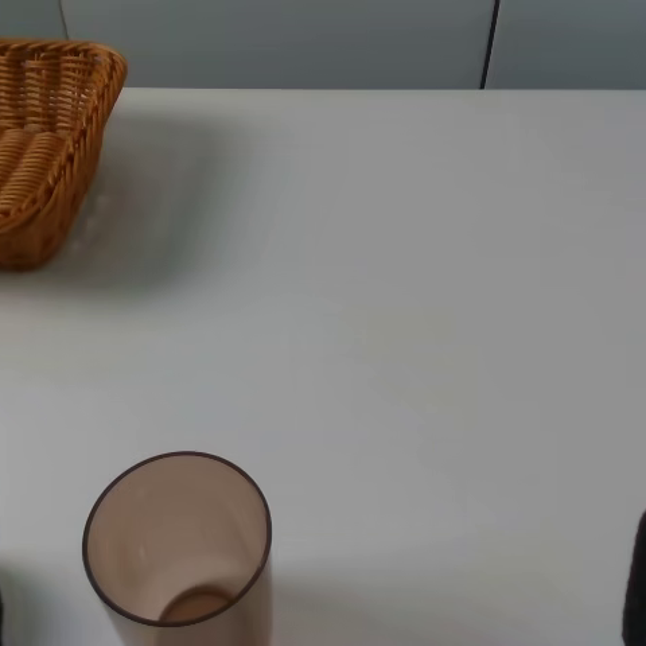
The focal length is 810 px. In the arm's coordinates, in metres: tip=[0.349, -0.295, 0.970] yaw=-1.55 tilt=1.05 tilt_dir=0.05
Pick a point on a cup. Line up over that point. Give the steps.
Cup: pixel (176, 549)
Where the gripper would land: below the picture
Gap right in the picture ≈ -0.060 m
Gap up in the picture ≈ 0.090 m
Picture right, in the arm's axes = (cos(yaw), sin(yaw)) = (cos(-1.55), sin(-1.55)) = (0.021, -1.000)
Picture up, in the arm's axes = (-sin(yaw), cos(yaw)) = (1.000, 0.021)
Move = gap right × picture right + gap up × picture up = -0.060 × (0.021, -1.000) + 0.090 × (1.000, 0.021) = (0.089, 0.062) m
Goal = tip + move = (0.349, -0.295) + (0.089, 0.062) = (0.438, -0.233) m
Distance to move = √(0.089² + 0.062²) = 0.108 m
Lined up before the move (within 0.02 m)? 0.108 ≥ 0.02, so no
